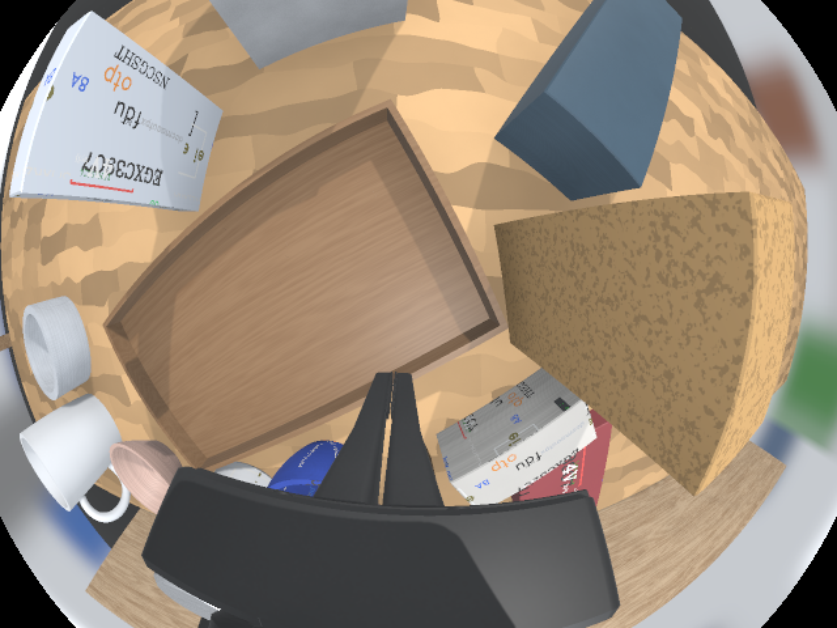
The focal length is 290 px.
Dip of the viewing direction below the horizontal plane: 76 deg
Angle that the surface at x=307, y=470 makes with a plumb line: 5 deg
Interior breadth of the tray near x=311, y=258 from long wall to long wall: 13 cm
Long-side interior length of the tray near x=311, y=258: 24 cm
